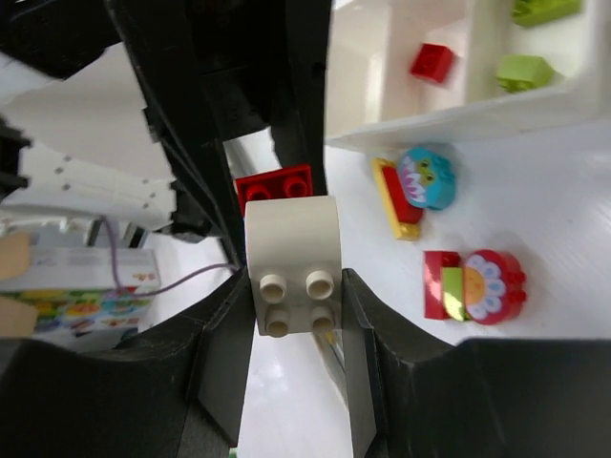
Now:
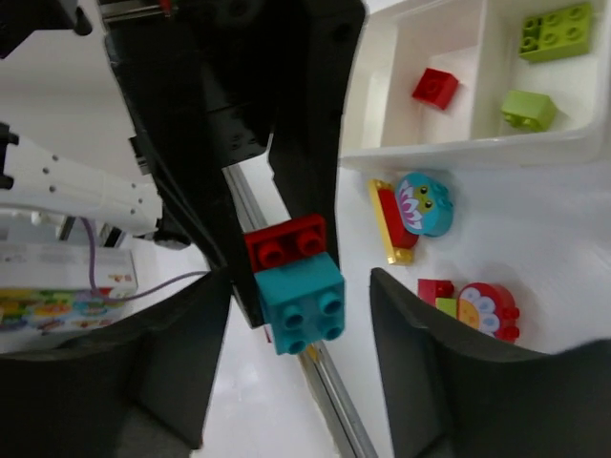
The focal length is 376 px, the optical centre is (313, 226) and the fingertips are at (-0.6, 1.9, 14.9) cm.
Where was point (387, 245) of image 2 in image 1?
[392, 221]
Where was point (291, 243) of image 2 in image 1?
[277, 187]
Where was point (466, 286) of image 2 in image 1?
[471, 254]
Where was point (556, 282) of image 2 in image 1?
[562, 245]
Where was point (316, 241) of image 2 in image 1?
[301, 185]
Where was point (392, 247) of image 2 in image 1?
[398, 222]
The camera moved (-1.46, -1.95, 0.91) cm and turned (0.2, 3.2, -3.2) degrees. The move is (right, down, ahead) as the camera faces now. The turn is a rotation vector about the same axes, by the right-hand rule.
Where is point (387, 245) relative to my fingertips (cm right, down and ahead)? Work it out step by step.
Same point in image 1: (392, 221)
Lens distortion: small
Corrected for the turn = (392, 221) rotated by (-0.2, -3.2, 3.2) degrees = (370, 226)
Disparity in y = 226 - 245 = -19 px
Pixels from centre = 226 - 226 = 0 px
Depth = (focal length * move down - pixels from centre * move ahead) / disparity = (376 * (-1.95) - 0 * 0.91) / (-19) = (-733.2 - 0) / (-19) = -733.2 / (-19) = 38.6 cm
Right of the camera = (x - centre x) * depth / focal length = (387 - 313) * 38.6 / 376 = 7.6 cm
Down from the camera = (y - centre y) * depth / focal length = (245 - 226) * 38.6 / 376 = 2.0 cm
Offset = (right, down, depth) - fingertips = (7.6, 2.0, 38.6) - (-0.6, 1.9, 14.9) = (8.2, 0.1, 23.7) cm
Between the fingers? no
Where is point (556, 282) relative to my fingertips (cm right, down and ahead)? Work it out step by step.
Same point in image 1: (562, 245)
Lens distortion: small
Corrected for the turn = (562, 245) rotated by (-0.2, -3.2, 3.2) degrees = (531, 258)
Disparity in x = 531 - 556 = -25 px
Pixels from centre = 531 - 313 = 218 px
Depth = (focal length * move right - pixels from centre * move ahead) / disparity = (376 * (-1.46) - 218 * 0.91) / (-25) = (-548.96 - 198.38) / (-25) = -747.34 / (-25) = 29.9 cm
Right of the camera: about 19.5 cm
Down from the camera: about 4.6 cm
Offset = (right, down, depth) - fingertips = (19.5, 4.6, 29.9) - (-0.6, 1.9, 14.9) = (20.1, 2.7, 15.0) cm
Between the fingers? no
